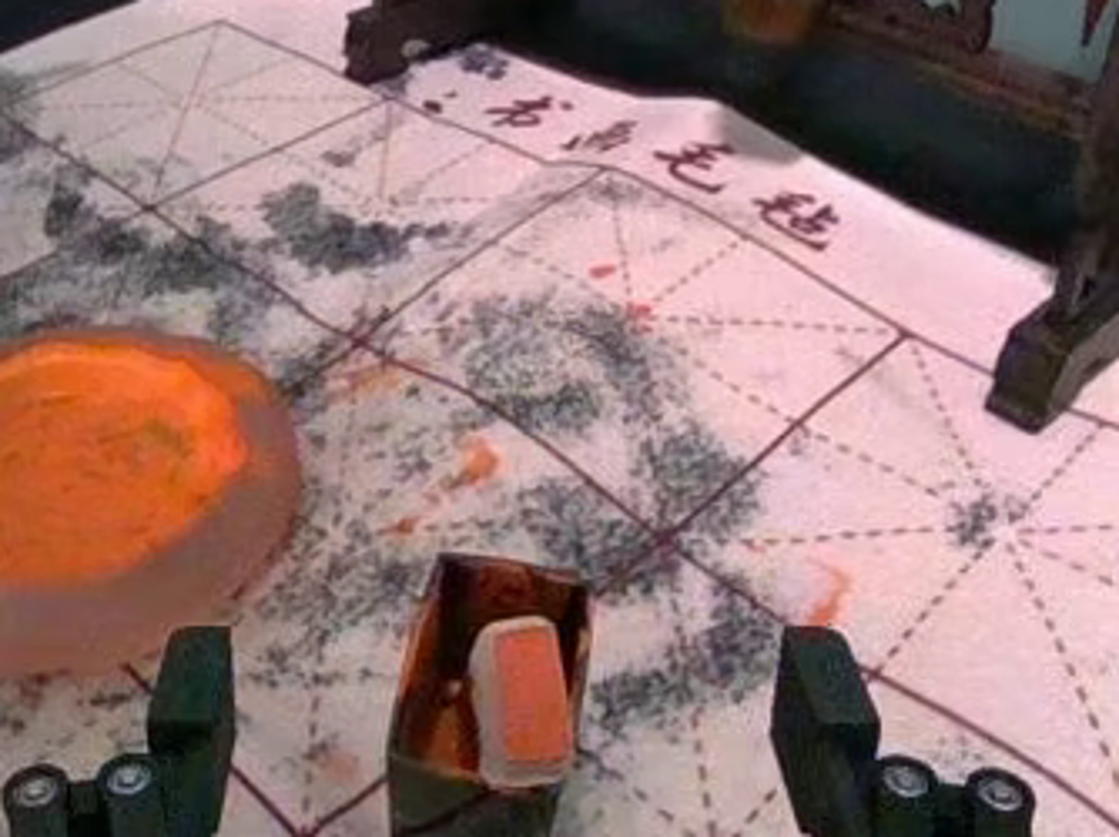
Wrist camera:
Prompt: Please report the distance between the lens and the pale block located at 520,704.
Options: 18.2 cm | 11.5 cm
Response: 18.2 cm

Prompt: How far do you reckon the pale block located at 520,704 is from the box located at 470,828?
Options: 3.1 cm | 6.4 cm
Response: 3.1 cm

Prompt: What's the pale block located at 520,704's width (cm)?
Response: 1.3 cm

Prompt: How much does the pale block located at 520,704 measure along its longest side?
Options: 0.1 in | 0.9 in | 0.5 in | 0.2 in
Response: 0.9 in

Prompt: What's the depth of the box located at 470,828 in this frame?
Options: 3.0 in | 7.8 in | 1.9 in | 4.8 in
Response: 7.8 in

